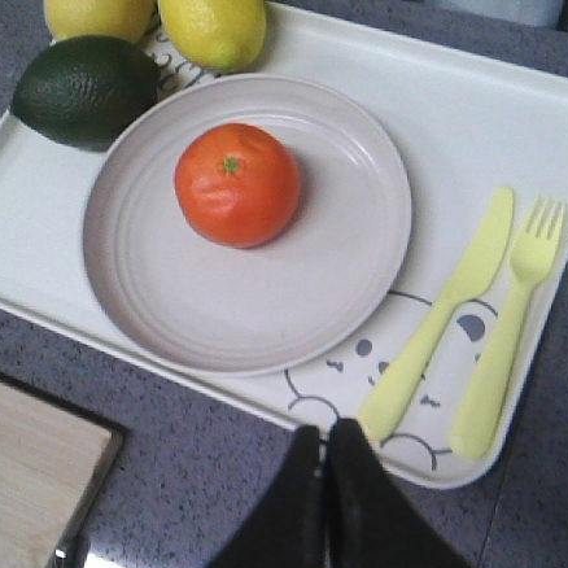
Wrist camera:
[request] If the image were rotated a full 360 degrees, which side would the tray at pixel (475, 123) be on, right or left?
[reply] Right.
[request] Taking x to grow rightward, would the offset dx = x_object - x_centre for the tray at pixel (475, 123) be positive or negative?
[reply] Positive.
